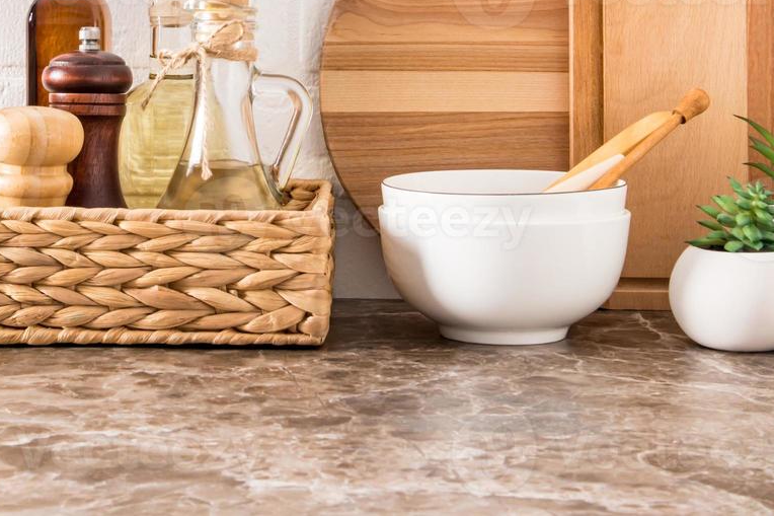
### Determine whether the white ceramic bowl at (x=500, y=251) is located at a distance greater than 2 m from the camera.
no

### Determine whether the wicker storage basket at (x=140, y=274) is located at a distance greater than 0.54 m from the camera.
yes

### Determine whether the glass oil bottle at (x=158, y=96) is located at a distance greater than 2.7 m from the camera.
no

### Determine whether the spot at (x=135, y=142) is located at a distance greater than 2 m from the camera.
no

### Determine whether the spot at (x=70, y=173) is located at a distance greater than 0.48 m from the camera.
yes

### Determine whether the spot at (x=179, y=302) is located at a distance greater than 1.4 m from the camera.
no

